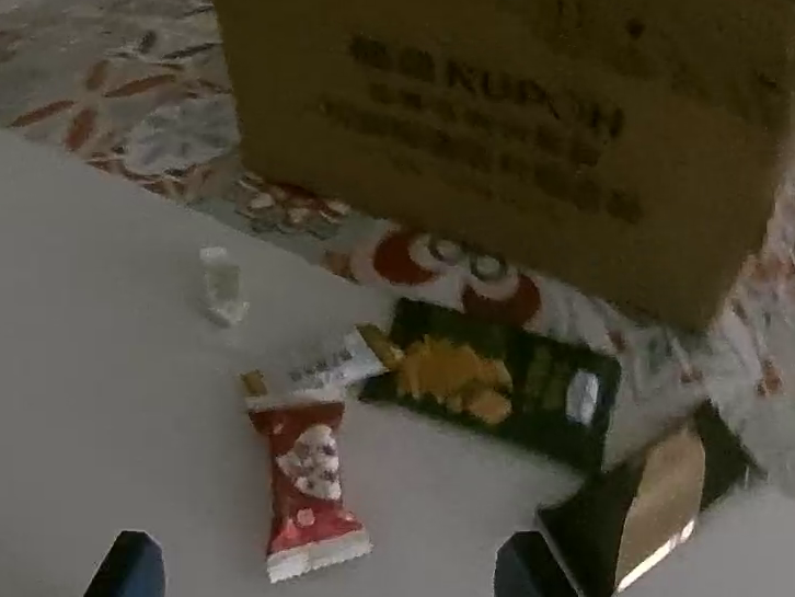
1. Real dimensions only: which is smaller, the brown cardboard box seen at [560, 59] or the green cracker packet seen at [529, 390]? Answer in JSON.
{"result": "green cracker packet"}
2. The brown cardboard box seen at [560, 59] is the goal: which vertical direction on screen gets the green cracker packet there? Answer in JSON.
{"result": "up"}
3. Should the green cracker packet go left or right if it is to be horizontally centred in this photo? Answer in JSON.
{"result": "left"}
4. hey, quick one: which side does the brown cardboard box seen at [560, 59] need to scoot toward to be centred horizontally in the picture? Answer in JSON.
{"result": "left"}
